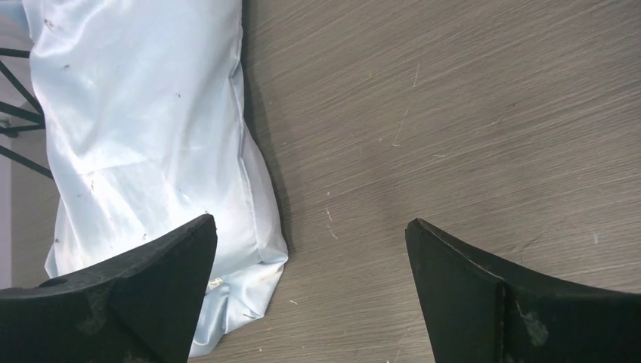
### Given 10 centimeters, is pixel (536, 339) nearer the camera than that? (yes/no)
yes

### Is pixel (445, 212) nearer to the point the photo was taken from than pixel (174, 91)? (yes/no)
yes

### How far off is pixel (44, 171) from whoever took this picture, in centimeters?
59.0

